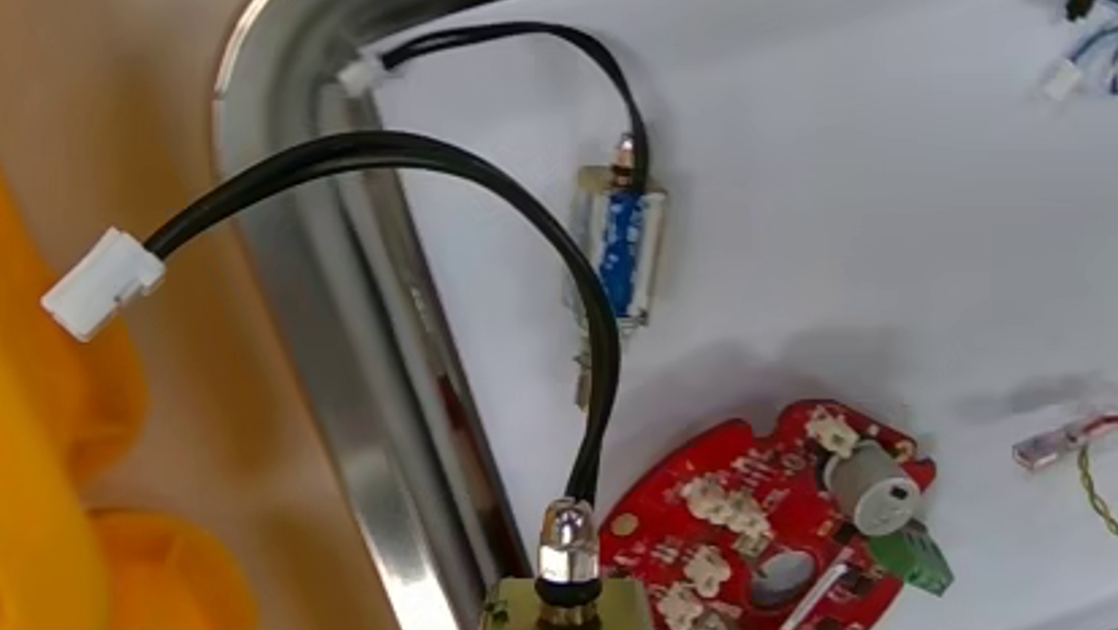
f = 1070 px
### In this image, is the silver cylinder at 869,487 narrower than 2 in?
Yep.

